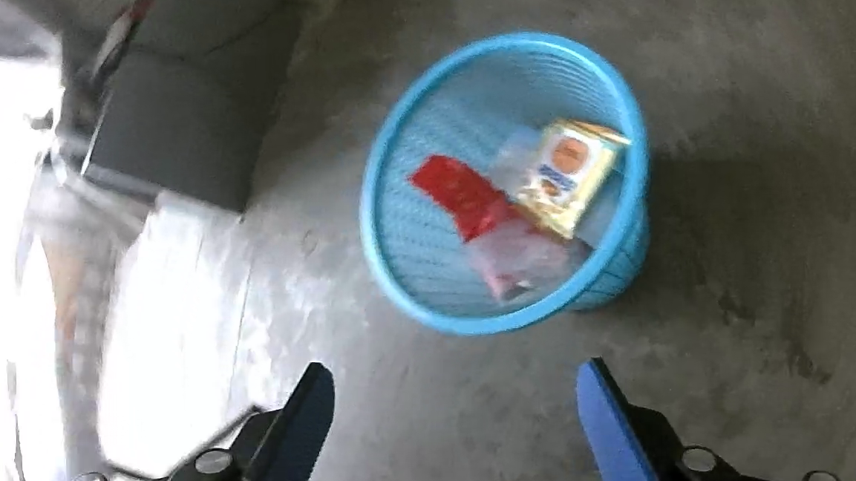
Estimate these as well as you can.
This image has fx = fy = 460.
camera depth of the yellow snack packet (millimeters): 386
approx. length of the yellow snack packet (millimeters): 102
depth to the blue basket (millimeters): 421
